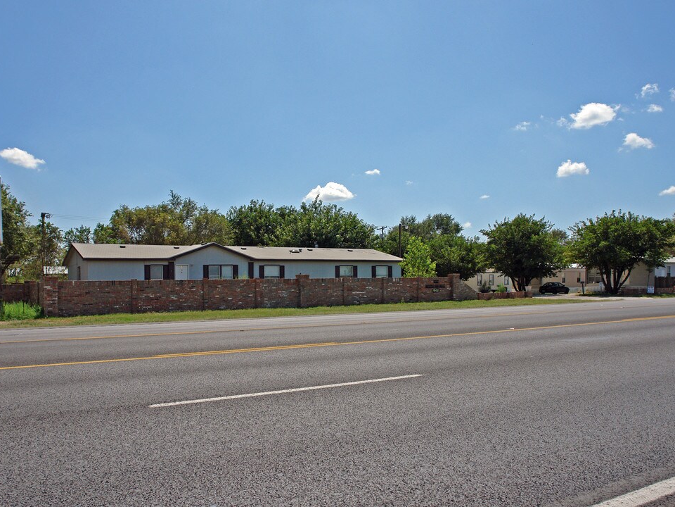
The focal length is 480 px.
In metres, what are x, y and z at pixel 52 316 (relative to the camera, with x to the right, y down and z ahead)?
(-13.62, 3.01, 23.29)

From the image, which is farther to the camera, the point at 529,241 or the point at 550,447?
the point at 529,241

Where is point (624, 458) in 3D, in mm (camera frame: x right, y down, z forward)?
(2750, 1956, 4606)

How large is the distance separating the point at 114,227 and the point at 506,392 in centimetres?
6875

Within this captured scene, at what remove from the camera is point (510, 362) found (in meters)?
9.07

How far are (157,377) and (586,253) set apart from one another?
49.3 metres

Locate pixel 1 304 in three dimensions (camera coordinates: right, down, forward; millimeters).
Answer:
(-16285, 2478, 23680)

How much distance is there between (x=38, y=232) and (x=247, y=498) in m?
62.3

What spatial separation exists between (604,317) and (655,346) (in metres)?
8.30

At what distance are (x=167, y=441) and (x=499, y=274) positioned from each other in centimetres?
5800

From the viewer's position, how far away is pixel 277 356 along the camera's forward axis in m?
10.0

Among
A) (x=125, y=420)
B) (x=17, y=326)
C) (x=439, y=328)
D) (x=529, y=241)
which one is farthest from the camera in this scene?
(x=529, y=241)

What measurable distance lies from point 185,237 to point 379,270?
31.3m

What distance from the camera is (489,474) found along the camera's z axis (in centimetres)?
423

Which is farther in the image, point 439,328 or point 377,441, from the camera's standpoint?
point 439,328

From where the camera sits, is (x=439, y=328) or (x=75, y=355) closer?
(x=75, y=355)

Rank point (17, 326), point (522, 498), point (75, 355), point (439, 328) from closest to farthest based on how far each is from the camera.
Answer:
point (522, 498) < point (75, 355) < point (439, 328) < point (17, 326)

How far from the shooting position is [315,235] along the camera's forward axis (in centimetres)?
5425

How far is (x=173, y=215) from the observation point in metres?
66.3

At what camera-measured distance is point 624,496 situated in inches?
152

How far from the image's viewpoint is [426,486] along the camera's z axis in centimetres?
399

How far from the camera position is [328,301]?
29.8m

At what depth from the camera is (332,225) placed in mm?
55261
